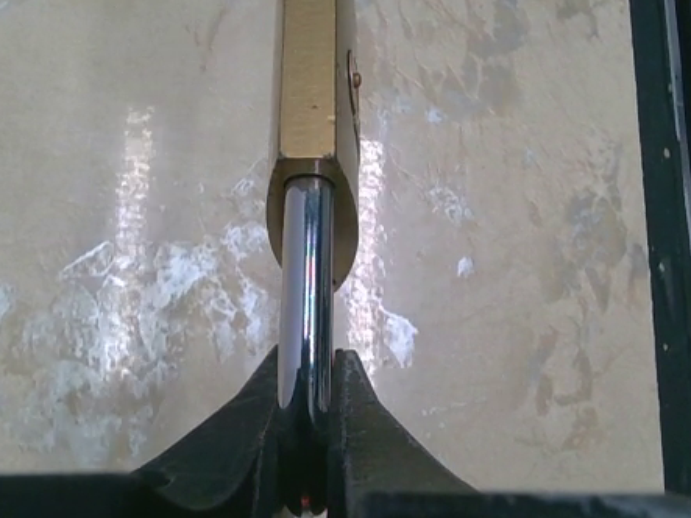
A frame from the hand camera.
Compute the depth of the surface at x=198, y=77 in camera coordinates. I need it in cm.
Roughly 27.7 centimeters.

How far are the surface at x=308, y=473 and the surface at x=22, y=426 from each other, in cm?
Roughly 18.4 centimeters.

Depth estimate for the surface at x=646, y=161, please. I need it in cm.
Roughly 33.6 centimeters.

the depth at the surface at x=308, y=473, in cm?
Roughly 9.8 centimeters.

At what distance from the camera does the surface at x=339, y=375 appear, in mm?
Roughly 118 millimeters.

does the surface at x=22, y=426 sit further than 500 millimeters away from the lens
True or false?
False.

